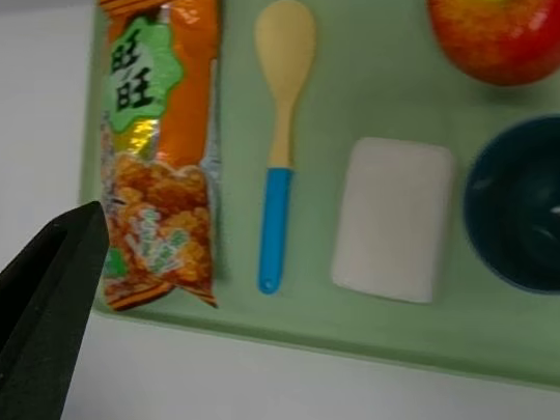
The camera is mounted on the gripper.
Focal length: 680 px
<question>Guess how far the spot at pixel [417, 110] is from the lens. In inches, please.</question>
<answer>About 15 in.</answer>
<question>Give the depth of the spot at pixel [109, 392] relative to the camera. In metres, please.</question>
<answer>Around 0.48 m.</answer>
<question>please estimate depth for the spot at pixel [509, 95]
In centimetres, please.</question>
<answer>37 cm.</answer>
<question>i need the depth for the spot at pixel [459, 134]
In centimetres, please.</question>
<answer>It's about 38 cm away.</answer>
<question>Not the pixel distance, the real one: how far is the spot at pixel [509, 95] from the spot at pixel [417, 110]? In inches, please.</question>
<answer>Around 2 in.</answer>
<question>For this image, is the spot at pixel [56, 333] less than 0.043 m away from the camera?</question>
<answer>no</answer>
